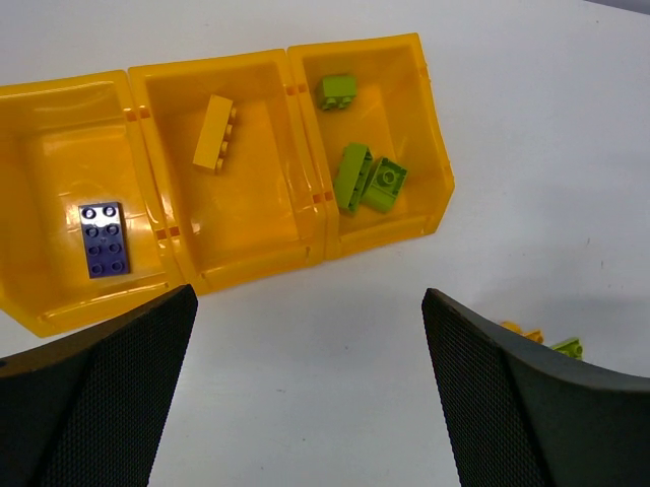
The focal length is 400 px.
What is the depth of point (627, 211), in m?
0.493
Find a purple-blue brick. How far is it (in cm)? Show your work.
Pixel: (103, 238)
Opposite edges: (99, 203), (109, 276)
Apparent size = √((109 − 99)² + (276 − 203)²) = 74 px
Physical size ≈ 6.4 cm
Depth = focal length × physical size / apparent size = 400 × 6.4 / 74 = 34.6 cm
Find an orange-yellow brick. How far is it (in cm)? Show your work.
Pixel: (215, 132)
Opposite edges: (206, 168), (225, 98)
Apparent size = √((225 − 206)² + (168 − 98)²) = 73 px
Physical size ≈ 6.4 cm
Depth = focal length × physical size / apparent size = 400 × 6.4 / 73 = 35.1 cm
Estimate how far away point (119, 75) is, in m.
0.283
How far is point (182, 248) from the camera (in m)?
0.293
